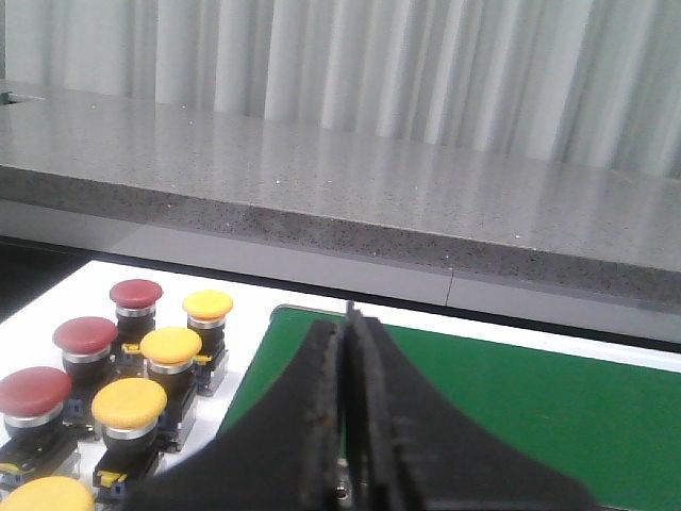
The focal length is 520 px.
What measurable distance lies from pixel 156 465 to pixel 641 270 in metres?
0.499

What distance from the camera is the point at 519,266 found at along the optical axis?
56.9 cm

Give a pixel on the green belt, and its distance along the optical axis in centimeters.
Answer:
(553, 416), 33.4 centimeters

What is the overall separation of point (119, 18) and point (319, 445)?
118.2cm

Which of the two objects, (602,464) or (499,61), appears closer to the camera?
(602,464)

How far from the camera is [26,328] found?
0.471 metres

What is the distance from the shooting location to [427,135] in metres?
1.016

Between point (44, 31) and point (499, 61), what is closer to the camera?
point (499, 61)

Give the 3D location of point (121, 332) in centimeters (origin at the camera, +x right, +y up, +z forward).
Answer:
(-16.9, -7.6, 40.6)

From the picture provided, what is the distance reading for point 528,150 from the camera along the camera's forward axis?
3.358 feet

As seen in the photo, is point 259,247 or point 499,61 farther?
point 499,61

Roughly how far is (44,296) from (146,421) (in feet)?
1.020

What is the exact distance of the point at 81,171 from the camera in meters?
0.600

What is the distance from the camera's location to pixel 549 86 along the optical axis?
98.0cm

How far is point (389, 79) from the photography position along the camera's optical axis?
968mm

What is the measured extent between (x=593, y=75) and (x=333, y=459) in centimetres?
108.5

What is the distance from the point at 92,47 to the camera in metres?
1.086

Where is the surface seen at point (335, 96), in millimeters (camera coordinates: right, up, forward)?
(-11, 263, 1007)
